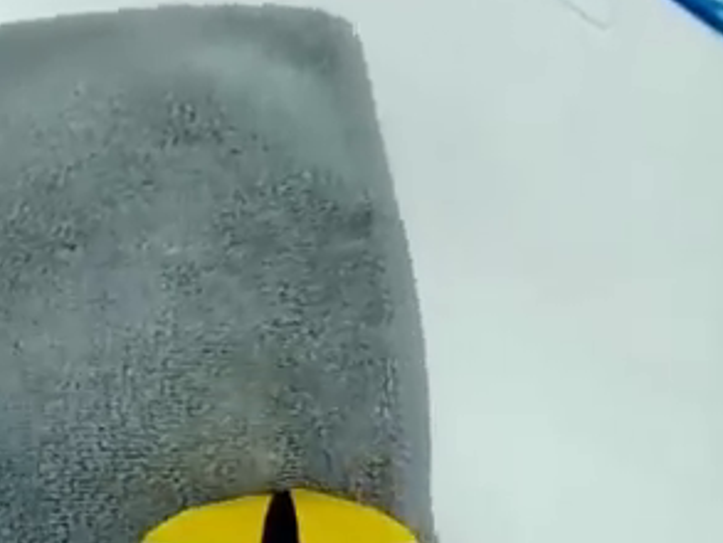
Would you say the surface at (440, 354) sits under 20 cm away from the camera? Answer yes or no.
=> yes
What's the depth of the surface at (652, 99) in this frame? Use cm. Number only.
=> 23.5
which of the surface at (457, 336) and the surface at (679, 30) does the camera see from farther away
=> surface at (679, 30)
Which is closest to the camera between the surface at (662, 341) and the surface at (356, 260)?
=> surface at (356, 260)
